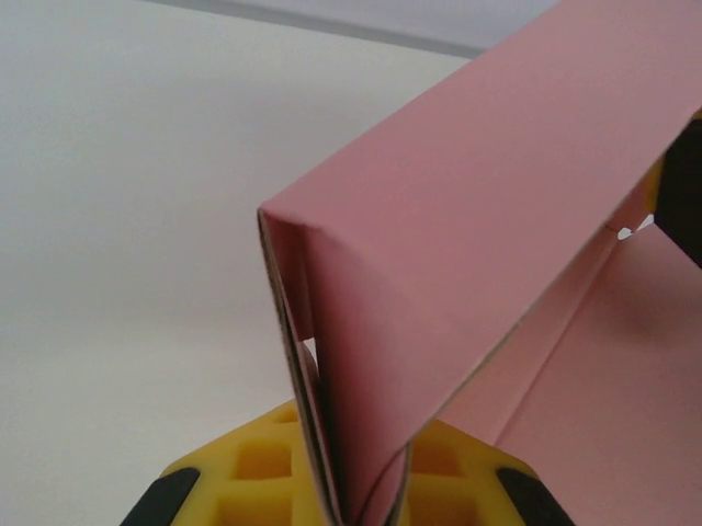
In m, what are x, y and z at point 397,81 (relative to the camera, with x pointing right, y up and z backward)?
(0.052, 0.185, -0.437)

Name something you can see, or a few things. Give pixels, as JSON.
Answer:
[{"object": "paper box", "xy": [471, 209]}]

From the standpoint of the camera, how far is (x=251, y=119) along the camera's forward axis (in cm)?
35.8

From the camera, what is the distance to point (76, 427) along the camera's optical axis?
231mm

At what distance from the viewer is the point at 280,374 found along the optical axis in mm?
278

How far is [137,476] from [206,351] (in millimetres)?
76

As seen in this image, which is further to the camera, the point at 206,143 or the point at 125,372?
the point at 206,143

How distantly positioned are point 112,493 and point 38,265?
0.140 metres

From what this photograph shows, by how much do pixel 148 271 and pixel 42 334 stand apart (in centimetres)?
6.8

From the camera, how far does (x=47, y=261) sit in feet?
0.858

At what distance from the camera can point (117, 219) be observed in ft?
0.940

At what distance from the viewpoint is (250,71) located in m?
0.380

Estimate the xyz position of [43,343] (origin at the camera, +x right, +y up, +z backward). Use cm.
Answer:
(-17.3, -4.6, -24.3)

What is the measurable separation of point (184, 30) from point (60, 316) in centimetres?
26.9

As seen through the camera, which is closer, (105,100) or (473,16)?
(105,100)

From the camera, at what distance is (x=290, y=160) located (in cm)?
35.3

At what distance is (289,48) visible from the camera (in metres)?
0.407

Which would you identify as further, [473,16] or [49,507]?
[473,16]
